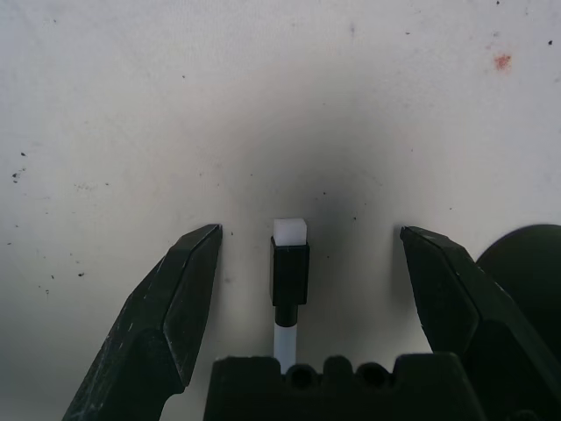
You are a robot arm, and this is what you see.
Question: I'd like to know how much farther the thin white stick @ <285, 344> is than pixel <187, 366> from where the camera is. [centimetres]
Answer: I'd say 4.8 centimetres.

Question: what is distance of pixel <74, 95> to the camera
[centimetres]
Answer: Somewhere near 10.1 centimetres.

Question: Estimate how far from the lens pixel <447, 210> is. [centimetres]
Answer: I'd estimate 13.1 centimetres.

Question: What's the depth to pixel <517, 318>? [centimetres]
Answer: Around 7.4 centimetres.

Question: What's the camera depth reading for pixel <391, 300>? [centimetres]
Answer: Depth: 14.1 centimetres.

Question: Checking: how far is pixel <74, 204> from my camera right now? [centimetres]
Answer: That's 11.0 centimetres.

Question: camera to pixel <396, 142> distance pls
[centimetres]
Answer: Pixel <396, 142> sits about 12.0 centimetres away.

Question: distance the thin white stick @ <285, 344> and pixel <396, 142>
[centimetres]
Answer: The distance is about 8.6 centimetres.

